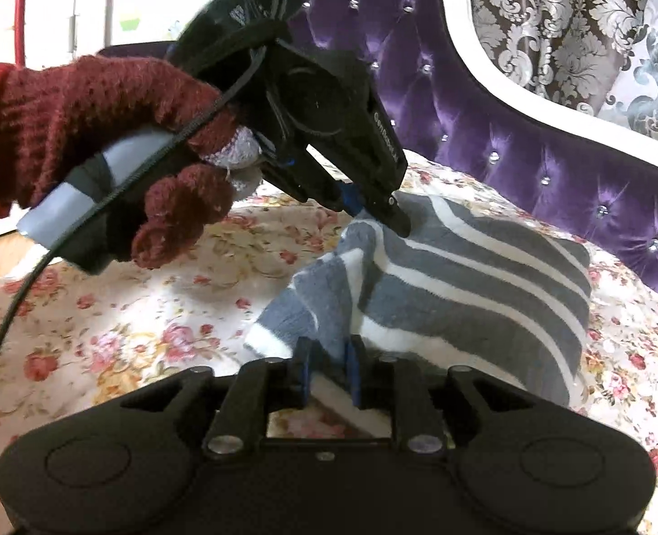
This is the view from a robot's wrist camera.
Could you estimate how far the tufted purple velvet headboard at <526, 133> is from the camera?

42.3 centimetres

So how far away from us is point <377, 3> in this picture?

47.4 centimetres

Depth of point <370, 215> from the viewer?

21.1 centimetres

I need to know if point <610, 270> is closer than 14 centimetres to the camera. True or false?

false

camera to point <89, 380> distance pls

13.7 centimetres

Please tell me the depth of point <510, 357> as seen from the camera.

12.9 centimetres

